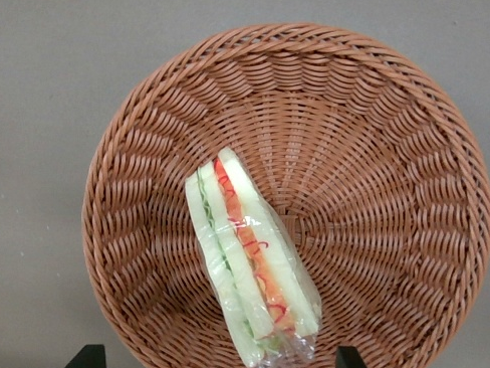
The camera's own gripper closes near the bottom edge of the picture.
Left/right offset of the basket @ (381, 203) with respect to the end effector (inches)? Roughly is fine. Answer: 5 to the right
Can you tell me the distance from the gripper's fingers to the sandwich (inches)? Roughly is fine. Just the number. Answer: 3
How far does the camera sit from the basket (inches)? Roughly is fine. Just the number. Answer: 12
